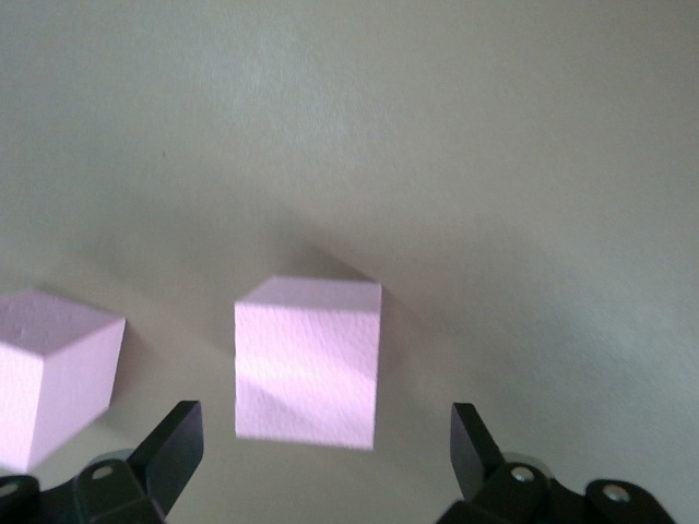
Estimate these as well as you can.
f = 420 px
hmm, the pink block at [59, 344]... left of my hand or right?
left
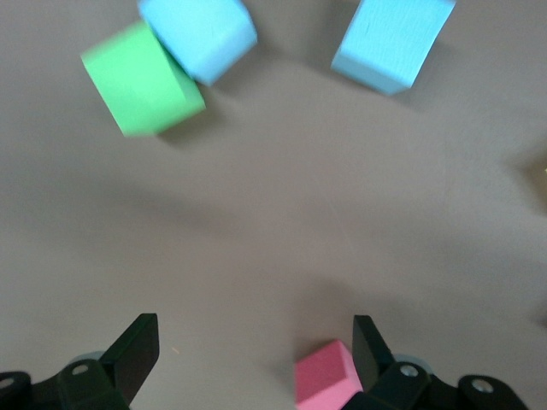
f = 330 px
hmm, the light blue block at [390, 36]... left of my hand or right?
right
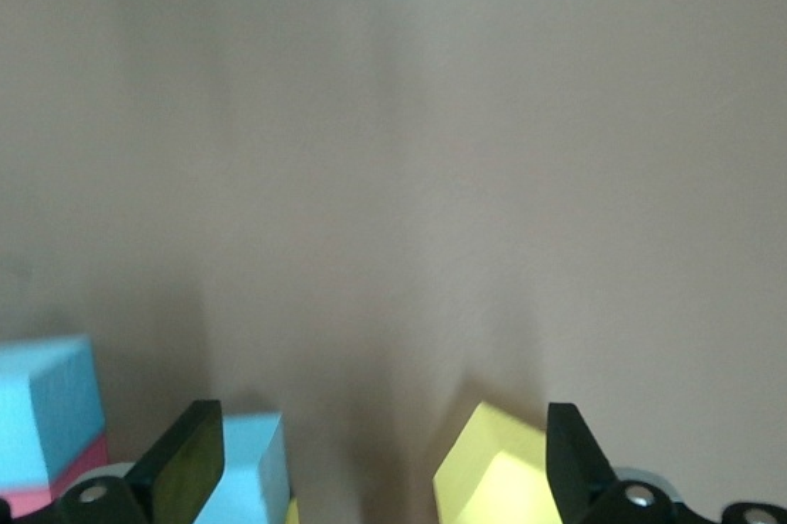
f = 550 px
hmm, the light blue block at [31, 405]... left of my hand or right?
left
